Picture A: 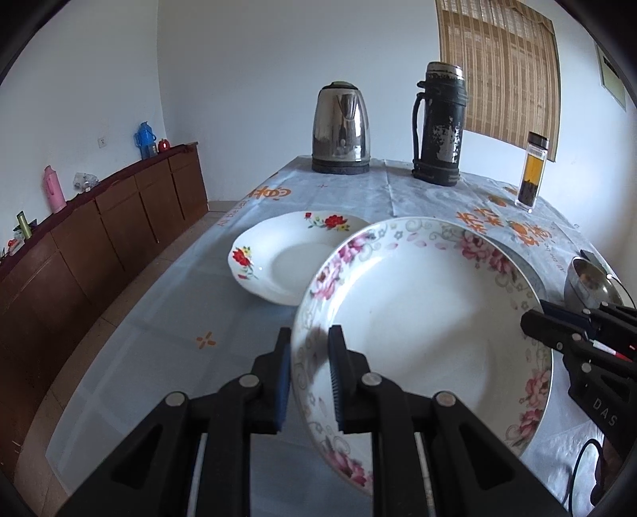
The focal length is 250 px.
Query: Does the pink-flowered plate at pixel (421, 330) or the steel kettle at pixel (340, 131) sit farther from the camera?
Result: the steel kettle
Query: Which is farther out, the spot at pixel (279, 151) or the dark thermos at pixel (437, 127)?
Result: the spot at pixel (279, 151)
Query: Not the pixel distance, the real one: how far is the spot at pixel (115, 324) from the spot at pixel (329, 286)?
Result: 1716 mm
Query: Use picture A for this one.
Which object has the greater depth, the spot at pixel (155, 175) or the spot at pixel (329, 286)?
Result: the spot at pixel (155, 175)
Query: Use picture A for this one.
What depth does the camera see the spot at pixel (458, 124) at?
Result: 426 mm
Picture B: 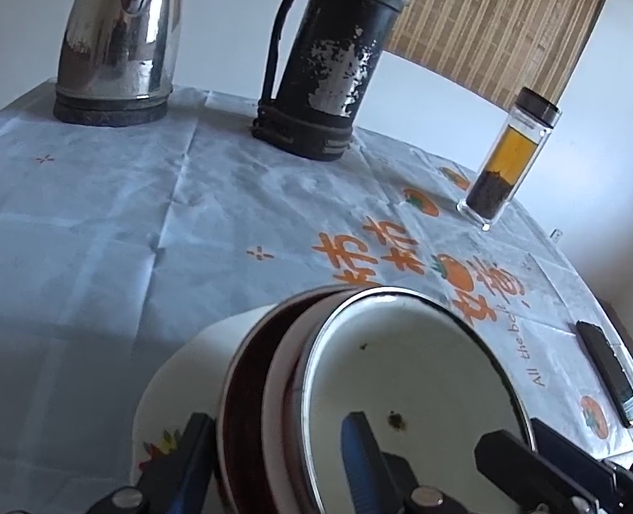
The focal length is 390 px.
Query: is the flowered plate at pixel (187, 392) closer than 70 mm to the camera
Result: nope
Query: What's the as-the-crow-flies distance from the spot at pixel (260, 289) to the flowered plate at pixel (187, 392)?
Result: 129 mm
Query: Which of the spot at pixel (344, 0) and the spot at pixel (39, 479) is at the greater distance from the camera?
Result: the spot at pixel (344, 0)
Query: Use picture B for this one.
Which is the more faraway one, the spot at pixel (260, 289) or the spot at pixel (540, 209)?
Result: the spot at pixel (540, 209)
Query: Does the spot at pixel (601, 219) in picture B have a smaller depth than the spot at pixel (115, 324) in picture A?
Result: nope
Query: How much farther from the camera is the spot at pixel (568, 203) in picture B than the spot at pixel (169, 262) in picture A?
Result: 444 mm
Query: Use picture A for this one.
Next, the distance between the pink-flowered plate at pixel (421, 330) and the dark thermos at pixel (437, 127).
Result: 544 mm
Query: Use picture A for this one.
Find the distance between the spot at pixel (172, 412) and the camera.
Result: 56 mm
